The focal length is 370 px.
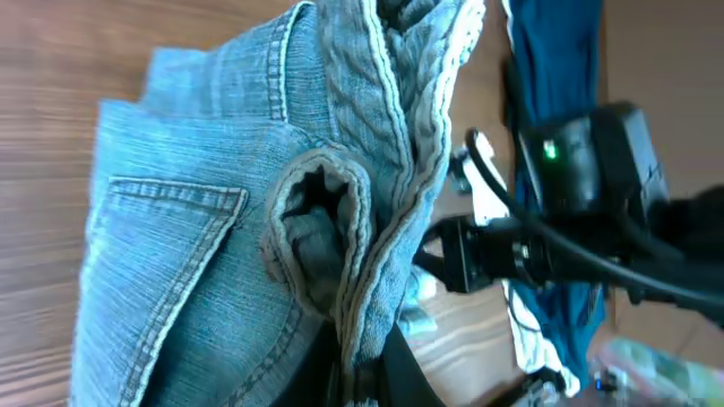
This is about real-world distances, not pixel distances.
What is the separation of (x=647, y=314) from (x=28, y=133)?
0.952 m

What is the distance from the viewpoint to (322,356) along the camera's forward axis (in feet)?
0.233

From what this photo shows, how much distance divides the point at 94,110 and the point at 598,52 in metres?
0.794

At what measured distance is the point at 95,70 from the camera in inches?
9.26

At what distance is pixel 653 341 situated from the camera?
28.25 inches

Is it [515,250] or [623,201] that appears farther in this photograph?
[515,250]

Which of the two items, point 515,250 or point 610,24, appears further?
point 610,24

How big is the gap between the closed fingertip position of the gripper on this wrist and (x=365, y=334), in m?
0.017

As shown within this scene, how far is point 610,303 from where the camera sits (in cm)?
76.0

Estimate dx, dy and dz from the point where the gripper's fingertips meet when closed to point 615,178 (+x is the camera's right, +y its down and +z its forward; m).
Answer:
(0.155, -0.050, 0.127)

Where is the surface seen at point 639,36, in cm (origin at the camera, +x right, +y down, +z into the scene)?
(48.8, -29.6, 63.9)

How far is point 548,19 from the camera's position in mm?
558

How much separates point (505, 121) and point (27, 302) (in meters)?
0.542

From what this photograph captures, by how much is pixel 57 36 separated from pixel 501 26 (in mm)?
515

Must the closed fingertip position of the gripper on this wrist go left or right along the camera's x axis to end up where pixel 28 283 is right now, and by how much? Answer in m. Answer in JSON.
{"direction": "left", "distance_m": 0.197}

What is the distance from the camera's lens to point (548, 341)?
1.764ft

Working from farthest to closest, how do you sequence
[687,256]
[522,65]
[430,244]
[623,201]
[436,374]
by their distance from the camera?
1. [522,65]
2. [436,374]
3. [430,244]
4. [623,201]
5. [687,256]

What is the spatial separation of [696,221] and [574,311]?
1.301 ft

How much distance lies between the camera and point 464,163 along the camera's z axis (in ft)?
1.054

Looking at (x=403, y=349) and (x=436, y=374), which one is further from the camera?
(x=436, y=374)

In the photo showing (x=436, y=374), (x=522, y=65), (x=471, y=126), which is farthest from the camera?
(x=522, y=65)

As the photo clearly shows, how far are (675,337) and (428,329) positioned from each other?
0.591m

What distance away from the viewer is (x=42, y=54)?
0.721ft

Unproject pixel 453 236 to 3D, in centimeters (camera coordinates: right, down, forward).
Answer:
(7.4, 2.6, 30.1)

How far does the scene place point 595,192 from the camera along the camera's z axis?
0.229m

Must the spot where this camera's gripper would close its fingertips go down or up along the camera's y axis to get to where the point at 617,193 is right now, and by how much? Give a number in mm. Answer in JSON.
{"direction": "up", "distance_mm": 40}

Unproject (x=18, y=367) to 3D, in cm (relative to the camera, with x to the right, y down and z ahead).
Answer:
(-20.1, 9.5, 21.3)
